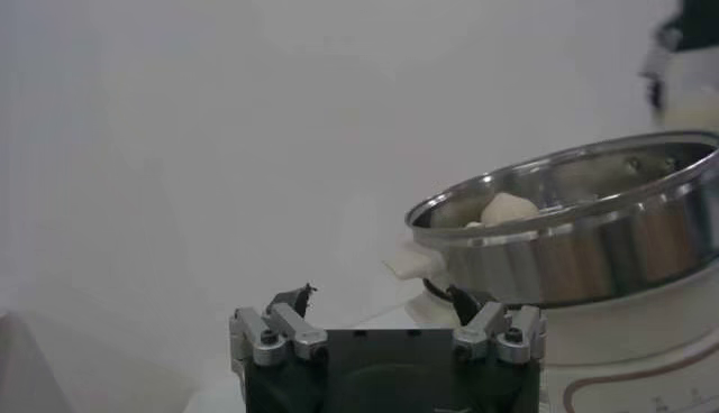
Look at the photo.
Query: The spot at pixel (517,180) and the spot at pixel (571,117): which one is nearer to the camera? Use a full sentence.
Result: Measured from the camera, the closer of the spot at pixel (517,180) and the spot at pixel (571,117) is the spot at pixel (517,180).
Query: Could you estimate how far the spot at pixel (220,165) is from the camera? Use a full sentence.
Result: The distance from the camera to the spot at pixel (220,165) is 636 mm.
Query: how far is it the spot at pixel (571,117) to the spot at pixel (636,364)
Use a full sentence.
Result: The distance separating the spot at pixel (571,117) and the spot at pixel (636,364) is roughly 590 mm.
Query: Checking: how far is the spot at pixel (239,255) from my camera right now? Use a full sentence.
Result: In camera coordinates, the spot at pixel (239,255) has a depth of 661 mm.
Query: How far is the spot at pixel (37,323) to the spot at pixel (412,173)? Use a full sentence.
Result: The direct distance between the spot at pixel (37,323) and the spot at pixel (412,173) works out to 699 mm.
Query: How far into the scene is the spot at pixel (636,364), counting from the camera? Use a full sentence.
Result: From the viewpoint of this photo, the spot at pixel (636,364) is 269 mm away.
